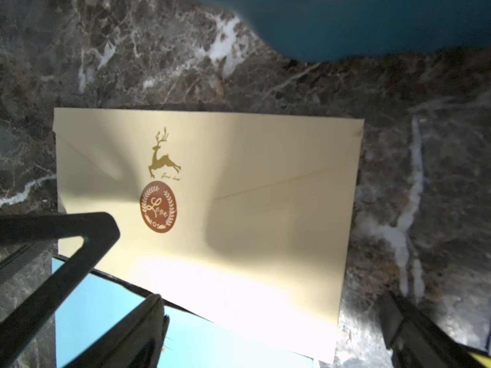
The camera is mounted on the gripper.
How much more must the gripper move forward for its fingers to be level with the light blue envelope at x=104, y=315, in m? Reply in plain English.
Depth-wise, along the approach, the light blue envelope at x=104, y=315 lies in front of the fingers by 0.043 meters.
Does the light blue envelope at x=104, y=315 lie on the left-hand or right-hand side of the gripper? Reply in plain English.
Relative to the gripper, the light blue envelope at x=104, y=315 is on the left.
